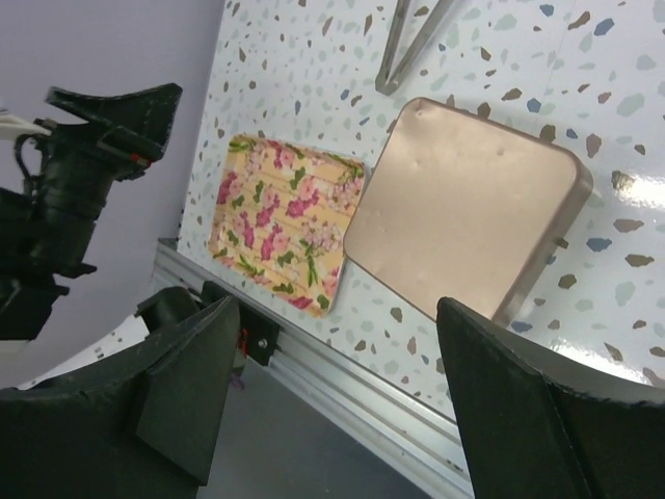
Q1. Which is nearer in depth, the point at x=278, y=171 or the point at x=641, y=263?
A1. The point at x=641, y=263, it seems.

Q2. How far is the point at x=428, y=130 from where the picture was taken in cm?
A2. The camera is 39.4 cm from the point at x=428, y=130.

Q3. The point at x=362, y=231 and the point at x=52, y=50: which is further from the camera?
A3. That's the point at x=52, y=50.

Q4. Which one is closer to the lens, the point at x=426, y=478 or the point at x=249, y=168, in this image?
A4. It looks like the point at x=426, y=478 is nearer.

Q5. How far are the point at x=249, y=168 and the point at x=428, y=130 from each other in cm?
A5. Just about 35.5 cm.

